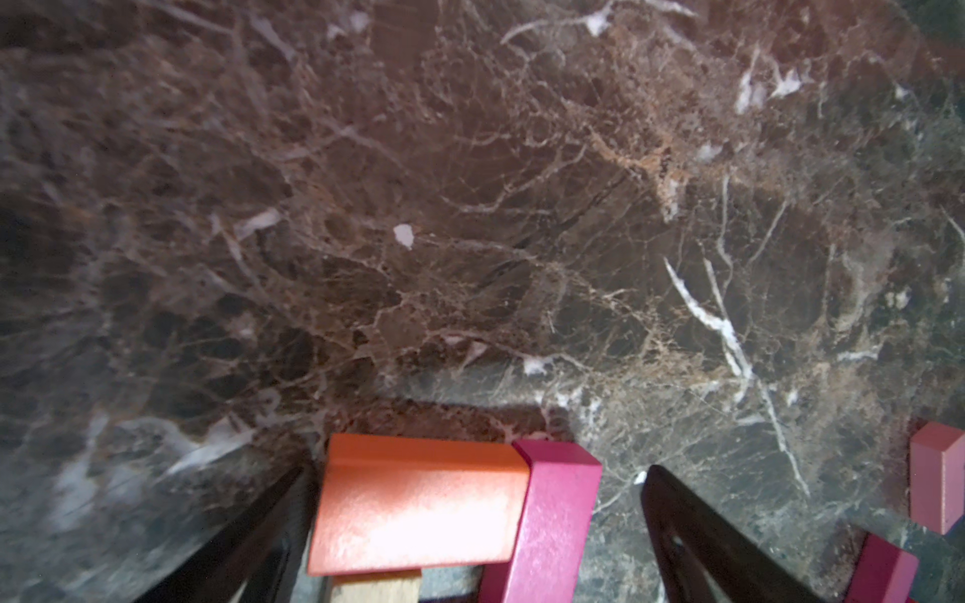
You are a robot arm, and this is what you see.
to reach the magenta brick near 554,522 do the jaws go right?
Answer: Yes
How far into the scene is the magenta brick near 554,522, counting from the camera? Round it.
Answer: 11 cm
